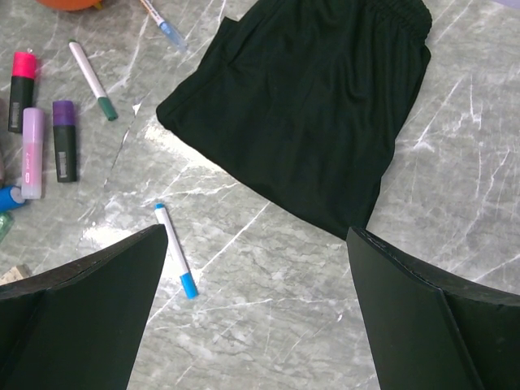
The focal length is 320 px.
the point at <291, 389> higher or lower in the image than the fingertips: lower
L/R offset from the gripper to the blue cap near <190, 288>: left by 8.7 cm
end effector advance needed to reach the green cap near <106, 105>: 26.7 cm
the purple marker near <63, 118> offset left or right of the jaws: left by 25.5 cm
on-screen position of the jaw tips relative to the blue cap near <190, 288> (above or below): above
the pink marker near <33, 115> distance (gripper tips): 40.9 cm
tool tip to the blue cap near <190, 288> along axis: 7.7 cm
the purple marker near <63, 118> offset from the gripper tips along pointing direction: 25.0 cm
